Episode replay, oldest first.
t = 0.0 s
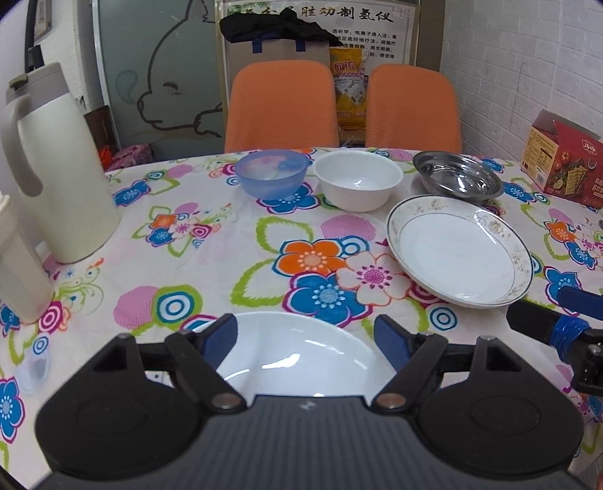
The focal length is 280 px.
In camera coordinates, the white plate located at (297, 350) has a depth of 0.190 m.
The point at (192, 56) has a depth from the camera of 1.068 m.
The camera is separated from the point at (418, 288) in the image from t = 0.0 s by 0.260 m.
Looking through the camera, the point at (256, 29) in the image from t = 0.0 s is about 0.864 m away.
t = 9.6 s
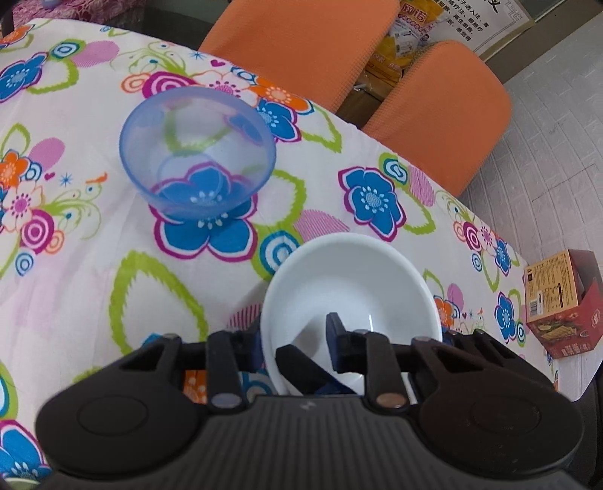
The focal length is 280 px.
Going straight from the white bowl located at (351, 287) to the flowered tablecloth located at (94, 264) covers 0.167 m.
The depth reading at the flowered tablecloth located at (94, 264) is 0.134 m.
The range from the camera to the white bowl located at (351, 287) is 0.184 m.
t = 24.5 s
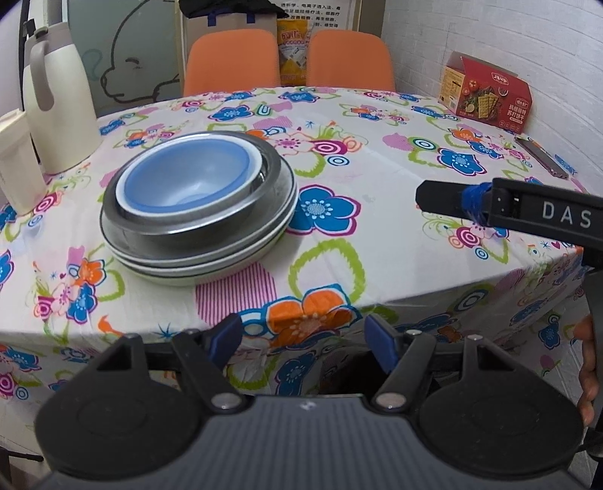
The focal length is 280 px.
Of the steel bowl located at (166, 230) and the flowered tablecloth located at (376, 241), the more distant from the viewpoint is the flowered tablecloth.
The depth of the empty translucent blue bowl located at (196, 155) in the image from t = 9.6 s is 0.195 m.
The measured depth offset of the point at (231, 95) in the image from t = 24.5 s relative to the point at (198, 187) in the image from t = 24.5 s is 0.314 m.
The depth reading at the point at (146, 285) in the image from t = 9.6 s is 0.148 m.
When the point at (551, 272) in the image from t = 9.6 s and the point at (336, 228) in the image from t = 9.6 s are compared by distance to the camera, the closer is the point at (336, 228) in the image from t = 9.6 s.
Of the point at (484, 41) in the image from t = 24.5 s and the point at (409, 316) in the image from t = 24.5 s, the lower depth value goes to the point at (409, 316) in the image from t = 24.5 s.
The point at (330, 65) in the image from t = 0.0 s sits 1.062 m from the camera.
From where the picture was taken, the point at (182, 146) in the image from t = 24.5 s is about 0.219 m away.
